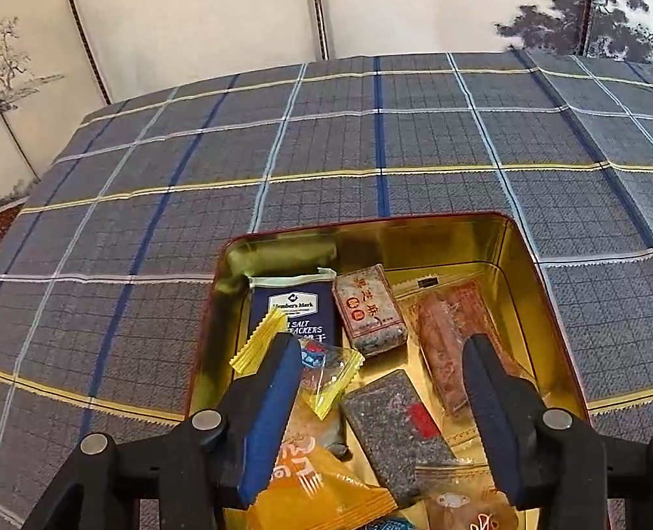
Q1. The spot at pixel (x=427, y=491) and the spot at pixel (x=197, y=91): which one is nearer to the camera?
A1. spot at pixel (x=427, y=491)

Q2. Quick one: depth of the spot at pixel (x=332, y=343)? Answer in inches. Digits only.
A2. 9

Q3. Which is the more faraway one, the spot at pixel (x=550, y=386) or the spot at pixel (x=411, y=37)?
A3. spot at pixel (x=411, y=37)

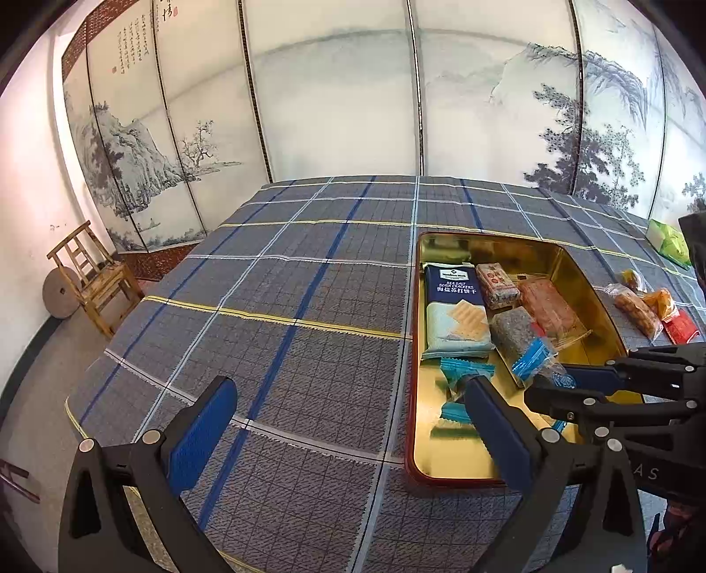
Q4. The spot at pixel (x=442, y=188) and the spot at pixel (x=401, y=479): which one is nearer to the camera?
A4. spot at pixel (x=401, y=479)

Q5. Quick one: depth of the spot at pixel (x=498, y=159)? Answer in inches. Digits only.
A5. 25

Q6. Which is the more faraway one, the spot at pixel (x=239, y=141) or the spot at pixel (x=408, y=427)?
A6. spot at pixel (x=239, y=141)

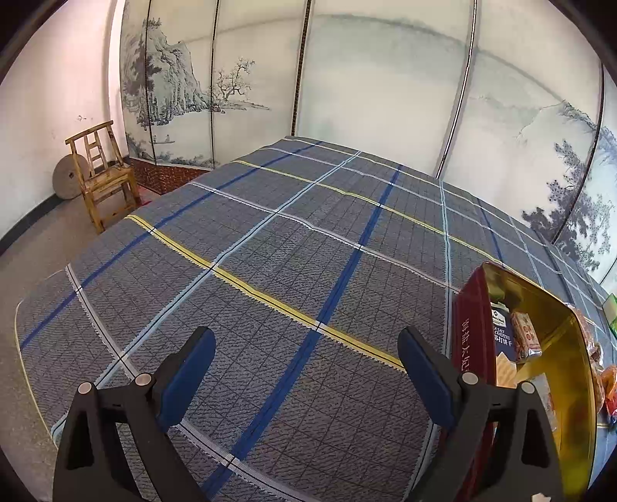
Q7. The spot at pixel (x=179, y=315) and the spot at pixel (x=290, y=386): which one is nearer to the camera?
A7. spot at pixel (x=290, y=386)

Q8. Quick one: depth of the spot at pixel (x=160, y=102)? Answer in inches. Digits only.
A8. 36

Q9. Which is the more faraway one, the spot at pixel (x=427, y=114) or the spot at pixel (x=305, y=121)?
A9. spot at pixel (x=305, y=121)

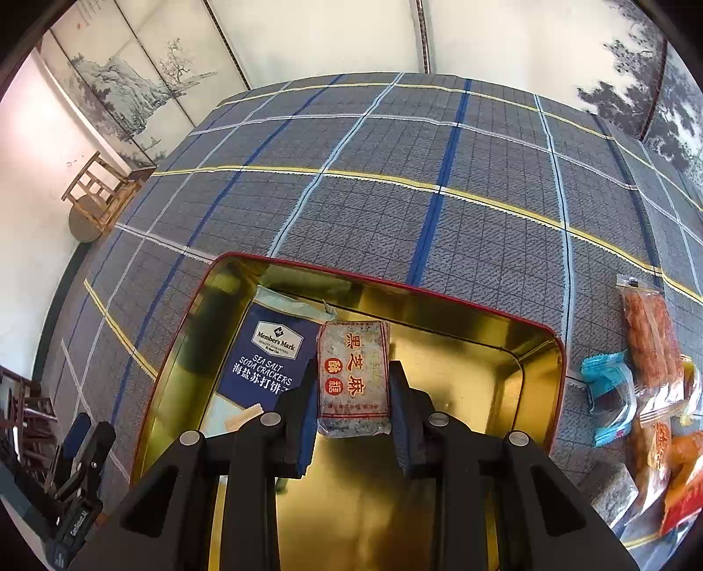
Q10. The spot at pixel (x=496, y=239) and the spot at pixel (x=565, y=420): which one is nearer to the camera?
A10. spot at pixel (x=565, y=420)

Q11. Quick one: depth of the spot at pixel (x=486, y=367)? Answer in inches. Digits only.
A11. 5

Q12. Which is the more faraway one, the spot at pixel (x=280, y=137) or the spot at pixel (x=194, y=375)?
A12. spot at pixel (x=280, y=137)

